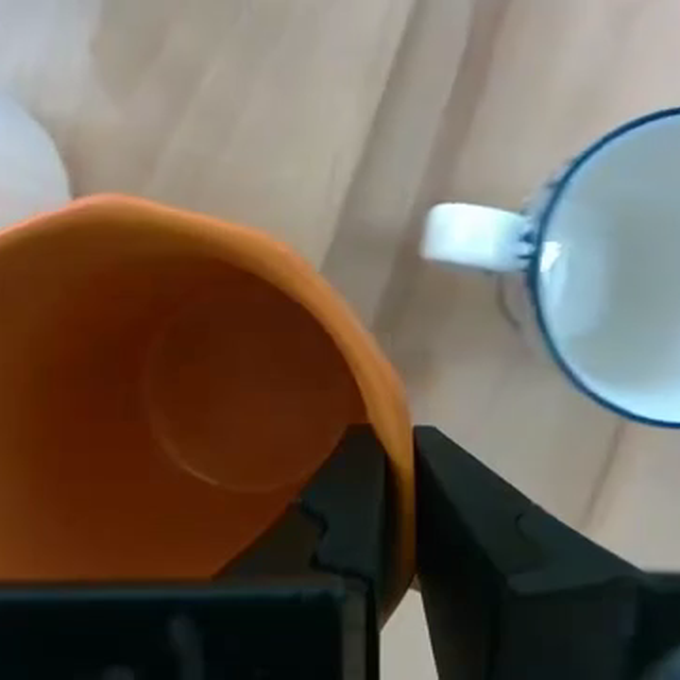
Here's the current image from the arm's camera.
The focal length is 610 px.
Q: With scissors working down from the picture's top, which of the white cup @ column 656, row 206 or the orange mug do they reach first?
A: The white cup.
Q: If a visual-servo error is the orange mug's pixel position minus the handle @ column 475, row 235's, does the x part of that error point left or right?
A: Left.
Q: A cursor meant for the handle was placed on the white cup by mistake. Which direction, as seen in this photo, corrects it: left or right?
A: Left.
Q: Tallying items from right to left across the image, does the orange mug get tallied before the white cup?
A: No.
